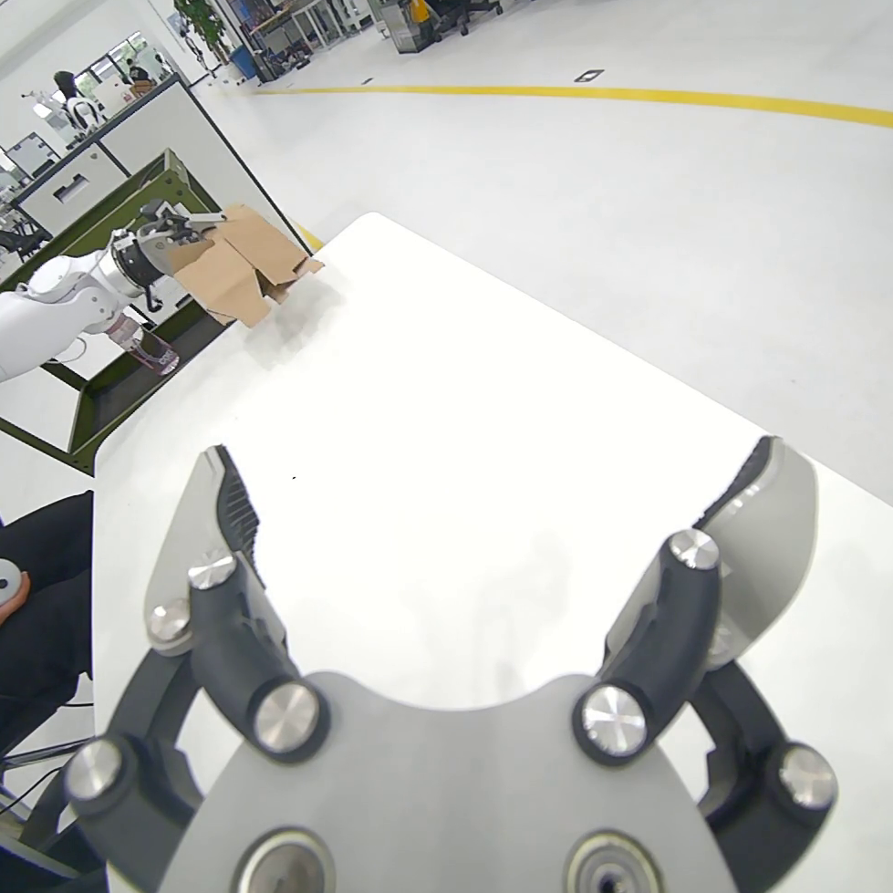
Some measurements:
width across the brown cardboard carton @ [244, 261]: 145 millimetres
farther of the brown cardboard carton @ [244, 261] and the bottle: the bottle
